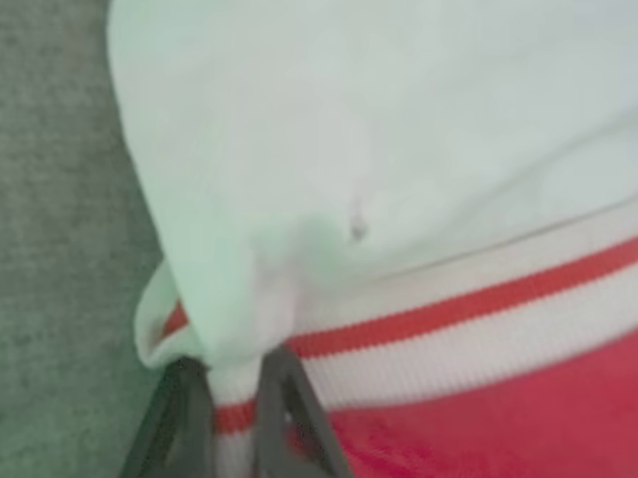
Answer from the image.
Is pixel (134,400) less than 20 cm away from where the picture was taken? yep
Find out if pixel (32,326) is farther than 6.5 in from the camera nope
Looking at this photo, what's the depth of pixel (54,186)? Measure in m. approx. 0.09 m
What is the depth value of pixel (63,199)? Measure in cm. approx. 9 cm
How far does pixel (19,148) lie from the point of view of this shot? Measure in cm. approx. 8 cm
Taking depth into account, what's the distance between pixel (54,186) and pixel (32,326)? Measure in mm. approx. 18 mm
